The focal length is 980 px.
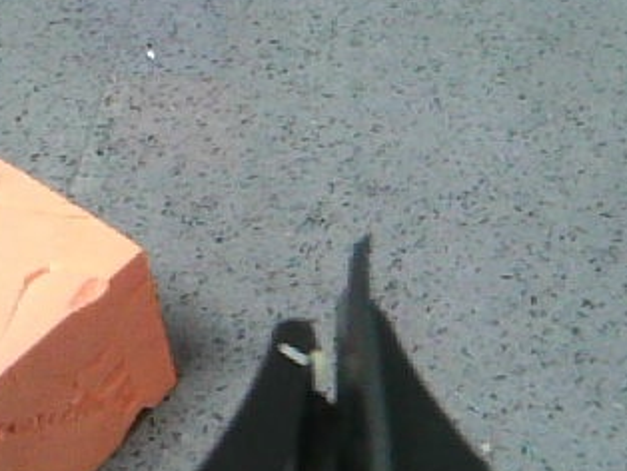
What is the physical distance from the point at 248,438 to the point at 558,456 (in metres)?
0.192

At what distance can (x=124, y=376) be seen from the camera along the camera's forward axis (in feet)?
0.841

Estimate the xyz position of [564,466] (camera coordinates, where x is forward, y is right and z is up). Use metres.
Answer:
(0.262, 0.064, -0.058)

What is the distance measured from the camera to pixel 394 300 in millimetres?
298

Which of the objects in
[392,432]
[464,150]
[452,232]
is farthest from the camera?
[464,150]

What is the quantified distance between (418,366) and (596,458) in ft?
0.170

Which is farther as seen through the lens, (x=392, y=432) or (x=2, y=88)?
(x=2, y=88)

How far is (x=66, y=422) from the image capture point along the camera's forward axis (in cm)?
24.4

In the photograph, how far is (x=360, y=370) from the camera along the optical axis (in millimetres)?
100

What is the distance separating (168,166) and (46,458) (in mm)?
122

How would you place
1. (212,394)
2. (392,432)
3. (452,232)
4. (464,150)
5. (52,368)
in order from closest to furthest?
(392,432), (52,368), (212,394), (452,232), (464,150)

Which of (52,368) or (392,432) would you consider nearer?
(392,432)

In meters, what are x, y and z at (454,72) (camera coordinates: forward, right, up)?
(0.364, 0.053, 0.061)

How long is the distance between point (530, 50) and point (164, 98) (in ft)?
0.459

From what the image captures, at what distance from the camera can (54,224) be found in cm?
24.4

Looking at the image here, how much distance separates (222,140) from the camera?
34.7 centimetres

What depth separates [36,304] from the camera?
228 millimetres

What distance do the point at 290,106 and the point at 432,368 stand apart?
0.119 metres

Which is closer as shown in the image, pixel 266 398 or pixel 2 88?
pixel 266 398

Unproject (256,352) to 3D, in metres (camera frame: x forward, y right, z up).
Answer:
(0.288, -0.016, -0.033)

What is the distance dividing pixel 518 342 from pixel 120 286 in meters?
0.117

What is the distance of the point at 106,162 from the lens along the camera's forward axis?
0.342 metres

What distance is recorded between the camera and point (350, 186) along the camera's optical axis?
0.329 meters
